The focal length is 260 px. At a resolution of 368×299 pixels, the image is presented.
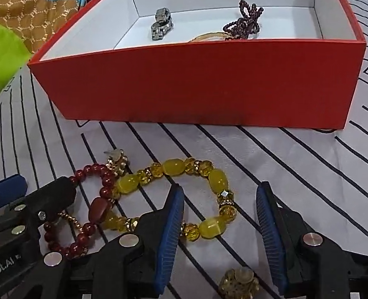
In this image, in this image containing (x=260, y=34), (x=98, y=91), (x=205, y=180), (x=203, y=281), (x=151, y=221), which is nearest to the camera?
(x=151, y=221)

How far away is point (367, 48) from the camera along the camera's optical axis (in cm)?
17.6

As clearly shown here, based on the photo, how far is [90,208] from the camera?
5.76 inches

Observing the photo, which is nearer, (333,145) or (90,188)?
(333,145)

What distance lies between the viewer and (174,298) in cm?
11.7

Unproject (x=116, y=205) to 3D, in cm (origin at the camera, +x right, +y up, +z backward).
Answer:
(-4.3, -3.5, -15.8)

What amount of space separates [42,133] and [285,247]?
225mm

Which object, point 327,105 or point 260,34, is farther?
point 260,34

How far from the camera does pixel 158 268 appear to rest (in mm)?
75

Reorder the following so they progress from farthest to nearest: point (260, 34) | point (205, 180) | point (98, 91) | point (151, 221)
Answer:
point (260, 34) → point (98, 91) → point (205, 180) → point (151, 221)

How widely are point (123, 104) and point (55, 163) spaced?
78mm

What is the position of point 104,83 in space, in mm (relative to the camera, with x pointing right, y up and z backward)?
(-54, 43, -162)

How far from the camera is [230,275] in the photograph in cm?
11.4

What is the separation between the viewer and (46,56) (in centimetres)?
18.6

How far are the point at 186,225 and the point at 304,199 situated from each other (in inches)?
2.57

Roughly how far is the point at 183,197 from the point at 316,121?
0.092 metres

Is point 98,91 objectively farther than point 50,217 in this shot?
Yes

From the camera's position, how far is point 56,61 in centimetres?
15.6

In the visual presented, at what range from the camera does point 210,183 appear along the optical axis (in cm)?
14.8

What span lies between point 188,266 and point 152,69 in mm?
108

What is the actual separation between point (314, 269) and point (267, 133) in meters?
0.104

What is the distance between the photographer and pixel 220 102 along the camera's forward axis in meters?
0.151

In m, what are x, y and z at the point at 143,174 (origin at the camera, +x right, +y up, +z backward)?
(-0.026, -0.015, -0.160)
